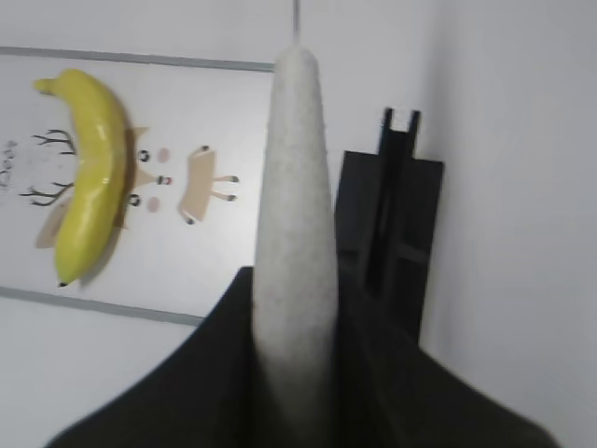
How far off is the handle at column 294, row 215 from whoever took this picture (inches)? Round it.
4
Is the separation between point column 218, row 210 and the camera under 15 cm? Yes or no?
No
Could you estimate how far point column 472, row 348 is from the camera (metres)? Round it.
0.33
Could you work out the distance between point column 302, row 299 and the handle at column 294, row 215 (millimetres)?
18
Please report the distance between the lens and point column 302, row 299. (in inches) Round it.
4
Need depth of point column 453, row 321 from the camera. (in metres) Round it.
0.34
